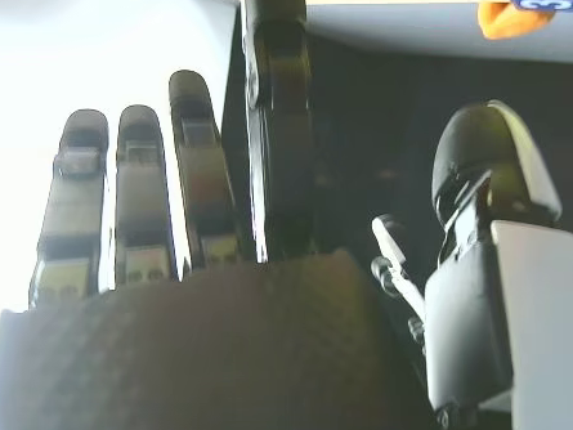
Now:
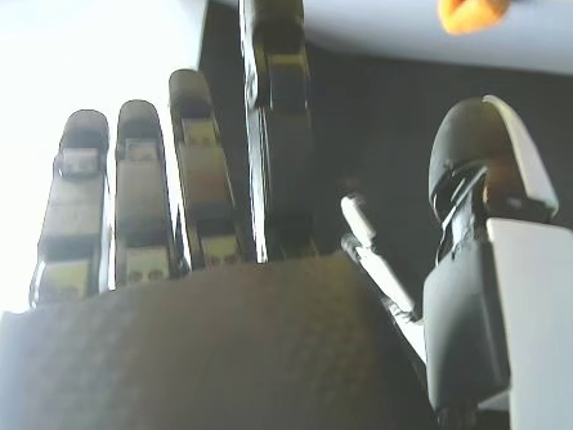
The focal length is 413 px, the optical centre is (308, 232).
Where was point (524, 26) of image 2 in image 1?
out of view
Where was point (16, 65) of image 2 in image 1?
[49, 91]
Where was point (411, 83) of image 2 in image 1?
[451, 83]
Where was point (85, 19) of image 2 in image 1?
[115, 42]
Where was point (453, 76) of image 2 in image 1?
[497, 74]
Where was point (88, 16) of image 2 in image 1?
[117, 38]
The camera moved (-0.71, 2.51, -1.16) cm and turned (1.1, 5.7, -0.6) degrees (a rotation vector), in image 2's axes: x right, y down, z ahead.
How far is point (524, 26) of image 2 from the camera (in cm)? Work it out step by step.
Match in image 1: out of view, so can't triangulate
Depth by eye ≈ 37.7 cm
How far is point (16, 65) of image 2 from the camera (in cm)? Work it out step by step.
Match in image 1: (49, 91)
Lens distortion: too large to triangulate
Depth by eye ≈ 33.9 cm
